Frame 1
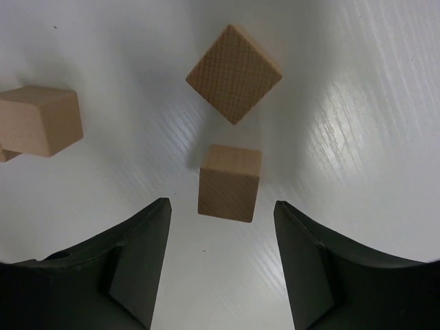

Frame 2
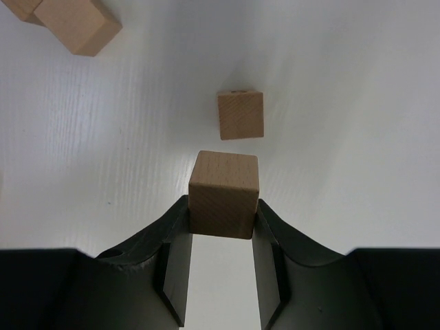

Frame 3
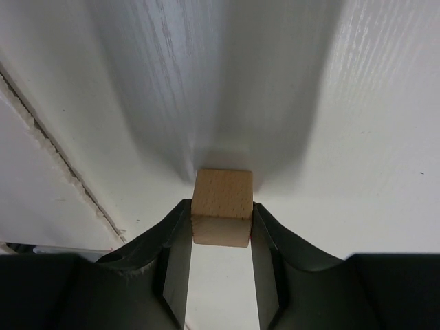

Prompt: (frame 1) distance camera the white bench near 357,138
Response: 14.4 cm

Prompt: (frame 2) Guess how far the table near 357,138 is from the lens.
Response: 21.7 cm

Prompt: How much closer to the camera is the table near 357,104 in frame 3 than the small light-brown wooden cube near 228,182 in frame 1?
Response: 2.9 cm

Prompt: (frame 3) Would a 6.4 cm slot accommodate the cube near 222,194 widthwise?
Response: yep

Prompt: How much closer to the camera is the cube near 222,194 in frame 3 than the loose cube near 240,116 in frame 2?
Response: 4.4 cm

